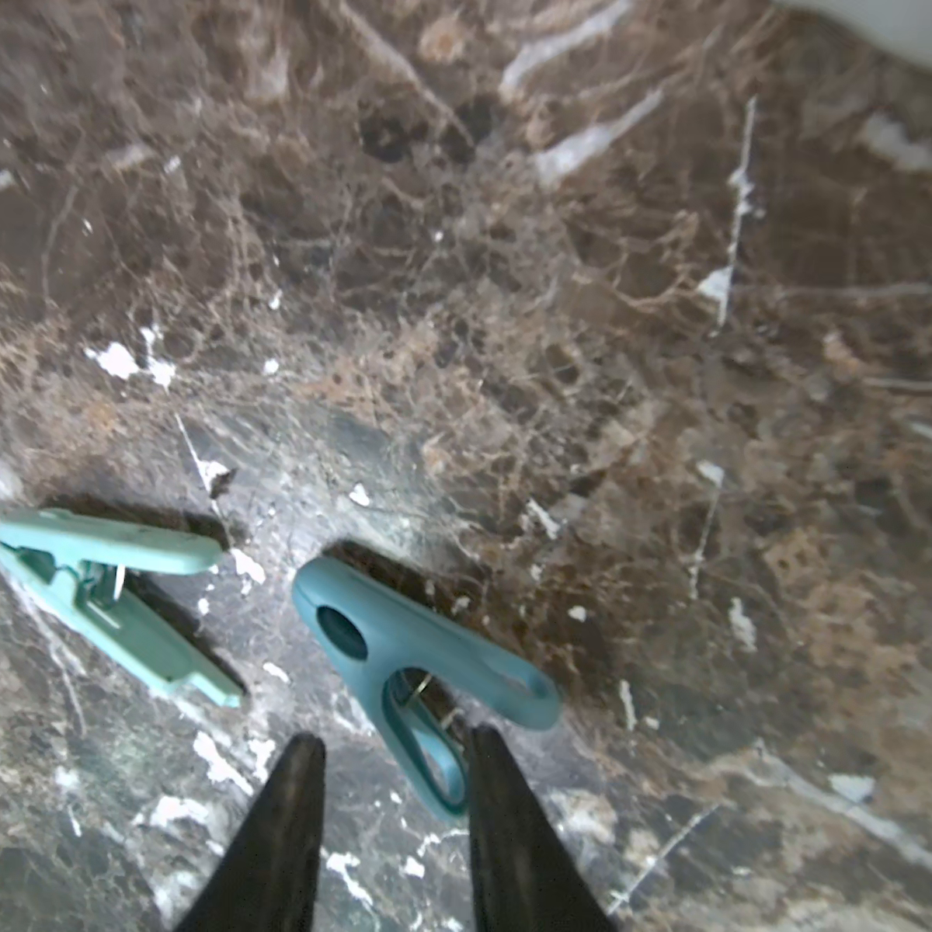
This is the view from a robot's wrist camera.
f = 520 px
[request] Which should a helper touch first if told to work through the objects from right to left in this photo, the dark teal clothespin at (415,646) or the pale teal clothespin at (109,597)?
[A] the pale teal clothespin
[B] the dark teal clothespin
[reply] [B]
[request] If a robot wrongly reported which side of the pale teal clothespin at (109,597) the dark teal clothespin at (415,646) is on, what did it report, right or left?
[A] left
[B] right
[reply] [A]
